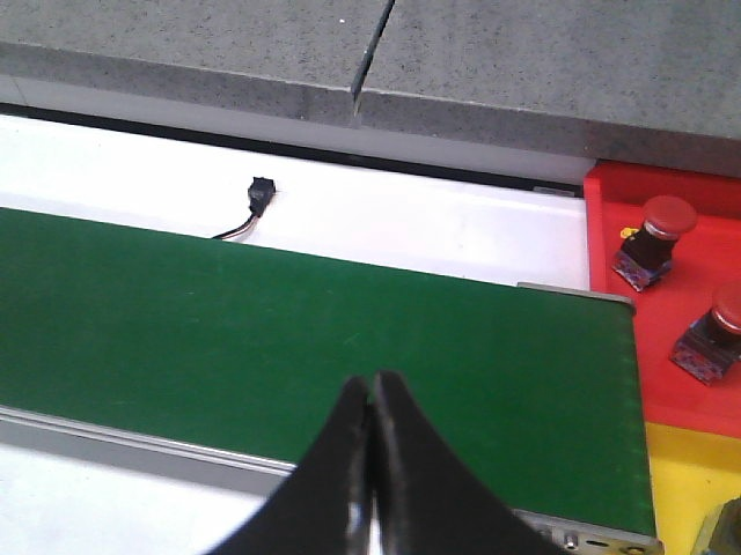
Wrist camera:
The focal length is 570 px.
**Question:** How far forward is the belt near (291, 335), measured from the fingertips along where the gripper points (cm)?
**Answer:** It's 23.0 cm.

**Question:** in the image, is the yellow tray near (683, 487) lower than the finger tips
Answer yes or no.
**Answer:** Yes.

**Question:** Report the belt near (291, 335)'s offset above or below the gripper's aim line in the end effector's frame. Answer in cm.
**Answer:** The up/down move of the end effector in its own frame that lines it up with the belt near (291, 335) is 10.2 cm down.

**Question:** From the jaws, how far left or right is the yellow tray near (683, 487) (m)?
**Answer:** Roughly 0.203 m to the right.

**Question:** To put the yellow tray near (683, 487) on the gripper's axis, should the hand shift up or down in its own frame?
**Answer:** You'd move down.

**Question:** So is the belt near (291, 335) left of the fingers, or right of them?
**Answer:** Left, that's it.

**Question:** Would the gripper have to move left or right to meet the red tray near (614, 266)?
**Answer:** Right, judging by the image.

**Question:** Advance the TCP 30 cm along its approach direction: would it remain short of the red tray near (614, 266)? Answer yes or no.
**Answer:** yes

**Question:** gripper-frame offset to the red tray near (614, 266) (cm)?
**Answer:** Move the gripper 20.4 cm to the right, 10.1 cm down and 35.8 cm forward.

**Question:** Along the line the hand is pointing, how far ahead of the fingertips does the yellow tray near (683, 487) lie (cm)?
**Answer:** Still 20.5 cm.

